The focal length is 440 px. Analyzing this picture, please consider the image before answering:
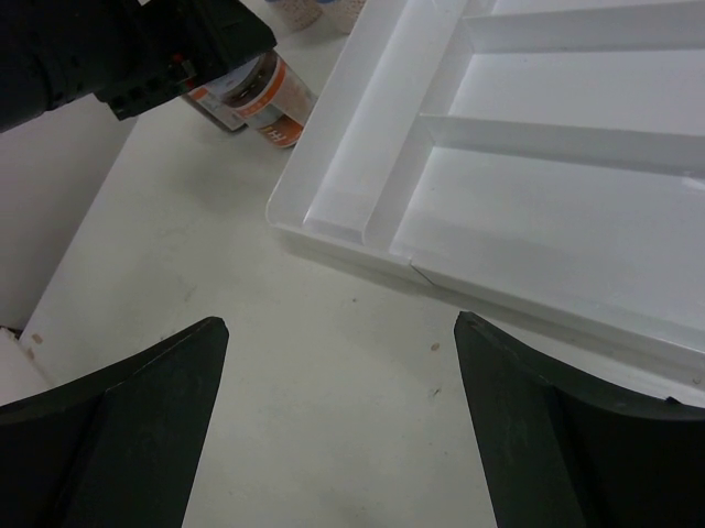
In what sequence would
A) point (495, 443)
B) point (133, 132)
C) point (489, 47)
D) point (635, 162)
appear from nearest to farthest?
1. point (495, 443)
2. point (635, 162)
3. point (489, 47)
4. point (133, 132)

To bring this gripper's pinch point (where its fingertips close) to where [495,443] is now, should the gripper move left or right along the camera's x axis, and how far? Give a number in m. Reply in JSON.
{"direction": "right", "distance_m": 0.041}

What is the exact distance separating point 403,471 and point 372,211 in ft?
0.520

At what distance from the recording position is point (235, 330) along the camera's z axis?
1.188 feet

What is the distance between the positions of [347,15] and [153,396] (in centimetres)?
40.3

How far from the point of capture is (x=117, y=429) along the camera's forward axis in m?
0.082

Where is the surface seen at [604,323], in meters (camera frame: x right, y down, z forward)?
(0.120, 0.027, 0.206)

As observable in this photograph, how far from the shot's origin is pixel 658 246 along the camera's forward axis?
0.731 feet

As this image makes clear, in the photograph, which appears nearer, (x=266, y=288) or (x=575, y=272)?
(x=575, y=272)

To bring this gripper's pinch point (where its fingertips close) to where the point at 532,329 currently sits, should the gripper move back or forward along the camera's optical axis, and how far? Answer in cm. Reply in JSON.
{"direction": "forward", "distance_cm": 9.4}

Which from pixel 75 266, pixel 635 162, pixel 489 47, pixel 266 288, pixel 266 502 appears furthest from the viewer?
pixel 75 266

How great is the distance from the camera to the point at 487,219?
0.276 meters

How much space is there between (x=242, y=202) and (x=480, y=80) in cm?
23.5

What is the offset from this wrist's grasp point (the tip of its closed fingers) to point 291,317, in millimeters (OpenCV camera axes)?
(-44, 19, 187)

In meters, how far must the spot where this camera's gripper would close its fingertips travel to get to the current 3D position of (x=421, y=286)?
0.147

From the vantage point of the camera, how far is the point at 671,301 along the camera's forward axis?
0.696 feet

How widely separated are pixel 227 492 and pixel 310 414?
0.088 metres

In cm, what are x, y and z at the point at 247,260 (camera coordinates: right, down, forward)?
(-9.5, -0.7, 38.4)

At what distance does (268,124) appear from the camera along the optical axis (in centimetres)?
37.2

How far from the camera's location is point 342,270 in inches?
12.86

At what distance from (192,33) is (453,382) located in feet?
0.824

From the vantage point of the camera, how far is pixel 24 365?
516 mm

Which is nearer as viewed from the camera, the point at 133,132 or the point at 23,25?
the point at 23,25

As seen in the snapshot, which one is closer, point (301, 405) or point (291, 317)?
point (301, 405)

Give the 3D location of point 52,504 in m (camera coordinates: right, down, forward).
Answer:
(-0.046, 0.036, 0.066)

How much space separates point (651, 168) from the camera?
0.235 meters

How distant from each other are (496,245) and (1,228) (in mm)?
625
